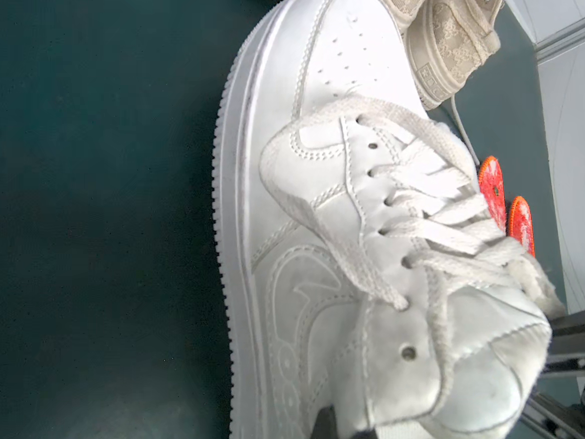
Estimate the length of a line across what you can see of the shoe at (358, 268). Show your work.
Actual size ≈ 11.9 cm
Opposite edges: (222, 277), (531, 258)
Size in pixels = √((531 - 222)² + (277 - 258)²) = 310 px
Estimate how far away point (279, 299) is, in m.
0.12
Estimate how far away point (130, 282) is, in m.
0.15
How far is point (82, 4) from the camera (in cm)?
15.6
